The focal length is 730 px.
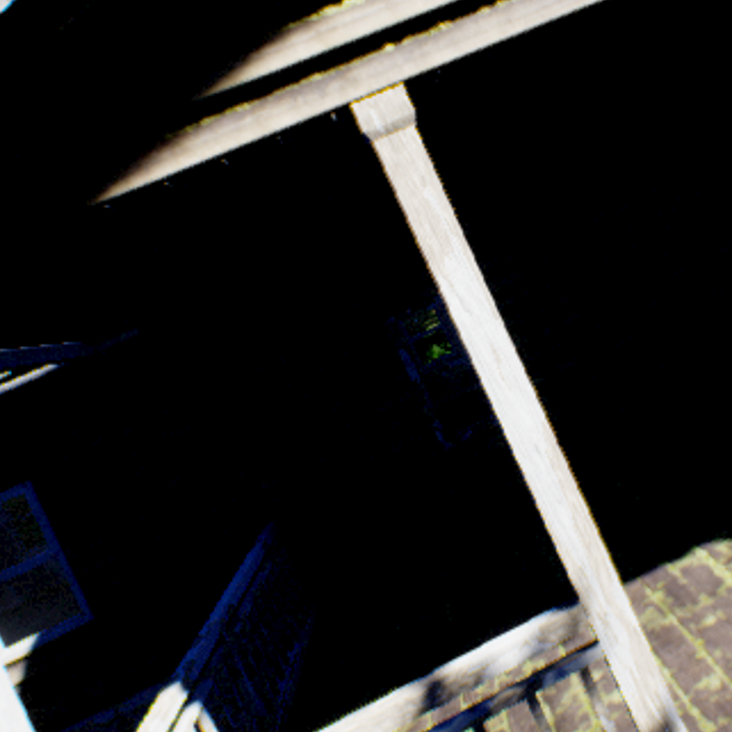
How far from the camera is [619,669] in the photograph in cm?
324

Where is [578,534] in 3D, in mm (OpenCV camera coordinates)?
(966, 731, 3202)

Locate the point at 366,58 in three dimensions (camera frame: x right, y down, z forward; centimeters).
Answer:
(2, -134, 308)

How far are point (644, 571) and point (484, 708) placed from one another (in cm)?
272

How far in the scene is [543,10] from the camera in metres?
3.01

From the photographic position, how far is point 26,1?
2.67m

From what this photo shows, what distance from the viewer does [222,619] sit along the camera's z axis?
6.05m

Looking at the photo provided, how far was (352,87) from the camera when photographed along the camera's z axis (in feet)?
10.1

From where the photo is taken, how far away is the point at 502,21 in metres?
3.02

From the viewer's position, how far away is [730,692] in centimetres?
386

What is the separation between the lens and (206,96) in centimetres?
313

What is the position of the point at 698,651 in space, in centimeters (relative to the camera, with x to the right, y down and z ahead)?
(204, 170, 432)

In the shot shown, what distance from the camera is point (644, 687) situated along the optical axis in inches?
128
